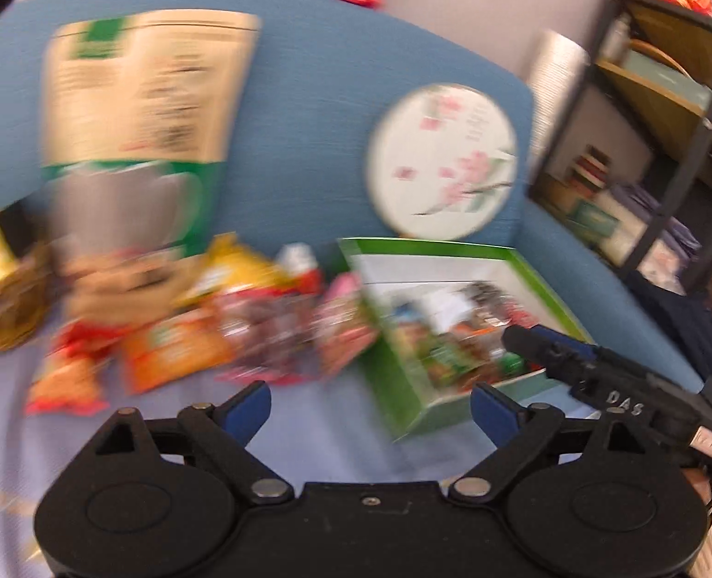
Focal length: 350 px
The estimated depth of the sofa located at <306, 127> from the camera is 0.328 m.
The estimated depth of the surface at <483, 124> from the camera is 0.367 m.
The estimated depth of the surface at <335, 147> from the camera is 0.349 m.
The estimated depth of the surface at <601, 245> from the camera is 0.601 m.
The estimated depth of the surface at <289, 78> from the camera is 0.301 m.
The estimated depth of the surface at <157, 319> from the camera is 0.283 m.
